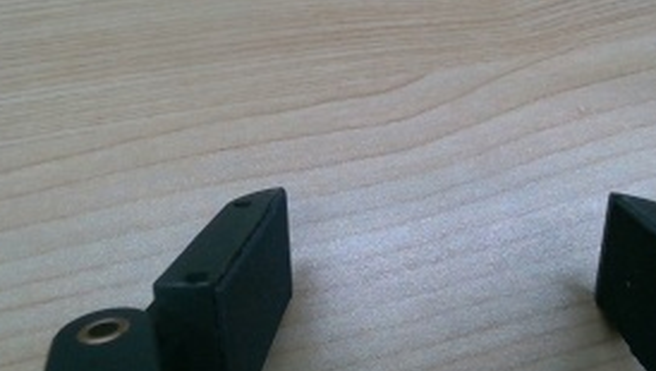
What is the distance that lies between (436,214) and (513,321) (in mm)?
29

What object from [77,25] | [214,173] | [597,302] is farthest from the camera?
[77,25]

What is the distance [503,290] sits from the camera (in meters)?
0.11

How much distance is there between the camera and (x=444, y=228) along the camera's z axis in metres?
0.11

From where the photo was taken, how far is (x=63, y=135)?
0.14m

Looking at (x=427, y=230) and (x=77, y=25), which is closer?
(x=427, y=230)

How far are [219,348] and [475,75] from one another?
0.326 feet

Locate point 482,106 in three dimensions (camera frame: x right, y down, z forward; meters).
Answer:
(0.040, -0.020, 0.130)

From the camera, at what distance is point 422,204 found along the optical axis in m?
0.12

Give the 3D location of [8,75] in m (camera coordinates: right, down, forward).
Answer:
(-0.084, -0.029, 0.150)

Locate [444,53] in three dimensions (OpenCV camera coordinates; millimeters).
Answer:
(32, -36, 140)

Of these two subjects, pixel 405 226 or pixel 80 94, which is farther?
pixel 80 94

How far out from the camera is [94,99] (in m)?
0.14

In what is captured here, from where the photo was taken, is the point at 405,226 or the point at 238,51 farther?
the point at 238,51

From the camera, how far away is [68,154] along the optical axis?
0.442 ft

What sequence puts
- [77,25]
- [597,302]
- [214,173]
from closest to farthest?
[597,302] < [214,173] < [77,25]

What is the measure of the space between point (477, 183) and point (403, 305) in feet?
0.11

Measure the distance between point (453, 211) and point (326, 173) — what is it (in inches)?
1.23

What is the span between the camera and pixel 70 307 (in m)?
0.12

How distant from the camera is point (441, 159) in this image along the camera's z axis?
12.3 cm

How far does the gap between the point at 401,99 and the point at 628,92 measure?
0.06 metres

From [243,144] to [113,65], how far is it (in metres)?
0.05

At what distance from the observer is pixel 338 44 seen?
0.477 ft
